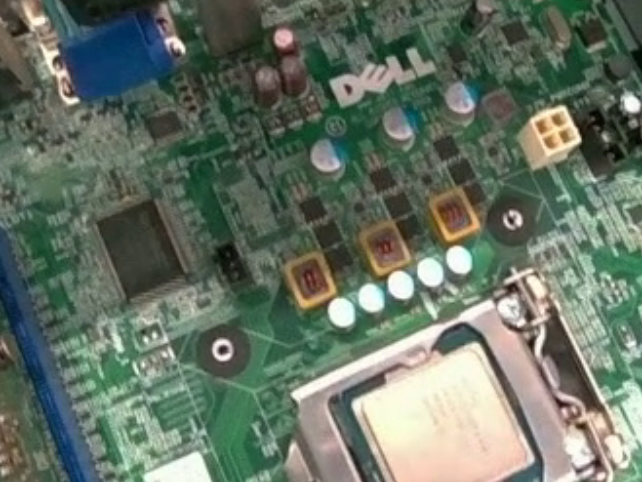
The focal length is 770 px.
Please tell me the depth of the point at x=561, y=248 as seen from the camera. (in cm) I'd say 18.6 cm.
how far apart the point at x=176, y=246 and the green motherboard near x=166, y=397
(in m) Straight line: 0.034 m.
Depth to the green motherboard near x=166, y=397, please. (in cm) It's about 17.8 cm away.
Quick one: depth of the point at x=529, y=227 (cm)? Looks like 18.7 cm.
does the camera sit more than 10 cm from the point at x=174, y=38 yes
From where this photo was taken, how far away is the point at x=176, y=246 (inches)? It's about 7.3 in away.
